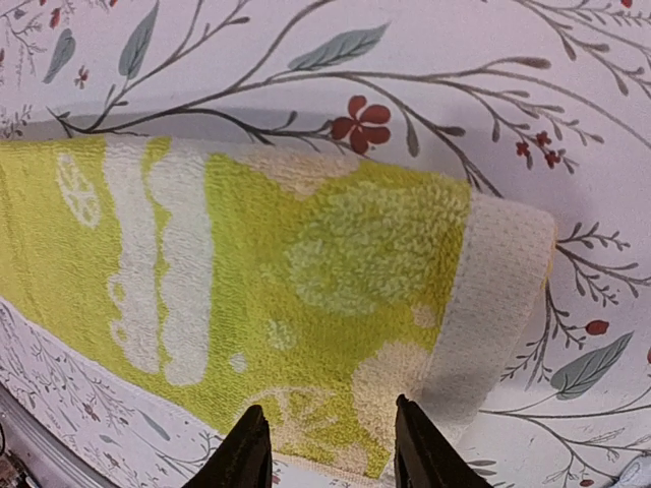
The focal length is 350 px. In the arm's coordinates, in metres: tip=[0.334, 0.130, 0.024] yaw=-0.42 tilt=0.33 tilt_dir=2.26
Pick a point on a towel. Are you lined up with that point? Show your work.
Towel: at (310, 287)
Going straight down, the gripper lands at: (344, 388)
Offset right in the image ≈ -0.010 m
Offset up in the image ≈ 0.037 m
Image right, in the arm's axes = (cos(yaw), sin(yaw)) = (cos(-0.42), sin(-0.42)) = (0.913, -0.408)
Image up, in the arm's axes = (-sin(yaw), cos(yaw)) = (0.408, 0.913)
Move = offset right × image right + offset up × image up = -0.010 × (0.913, -0.408) + 0.037 × (0.408, 0.913) = (0.006, 0.038) m
Target = tip + move = (0.334, 0.130) + (0.006, 0.038) = (0.340, 0.168) m
Length of the move = √(0.006² + 0.038²) = 0.038 m
Lined up (within 0.02 m)? 0.038 ≥ 0.02, so no
